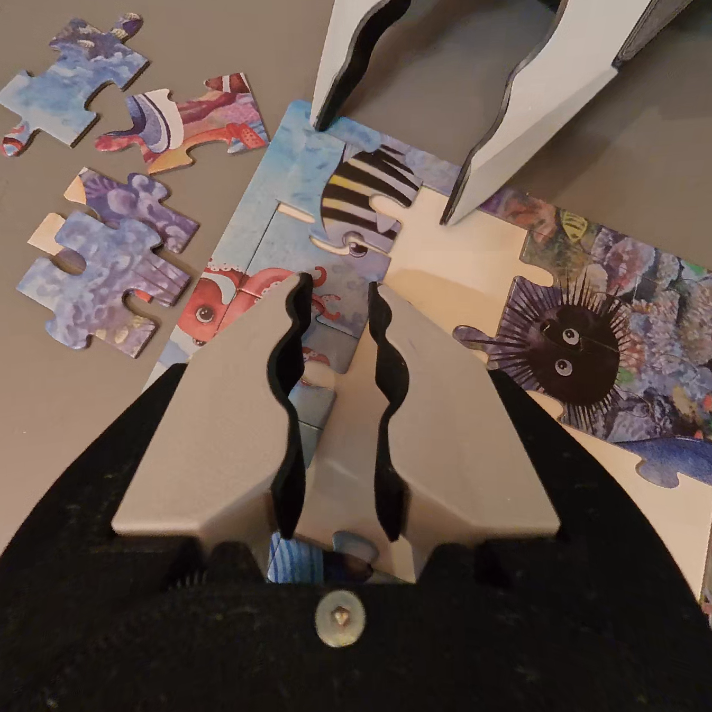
camera to the spot at pixel (88,264) distance pls
Answer in a sentence. The distance between the lens and the spot at pixel (88,264) is 5.7 inches.
Is the spot at pixel (347,279) farther from the camera than the spot at pixel (462,355), or is it the other way around? Answer in a sentence. Comparing how far the spot at pixel (347,279) and the spot at pixel (462,355) are from the camera, the farther is the spot at pixel (347,279).
i need the depth for the spot at pixel (201,358)
Answer in a sentence. The estimated depth of the spot at pixel (201,358) from the camera is 3.8 inches.
Guess how far the spot at pixel (602,353) is from the lens. Answer in a sentence. The camera is separated from the spot at pixel (602,353) by 6.4 inches.
Can you measure the spot at pixel (347,279) to the spot at pixel (112,117)? Answer in a sentence. The direct distance between the spot at pixel (347,279) and the spot at pixel (112,117) works out to 4.3 inches.
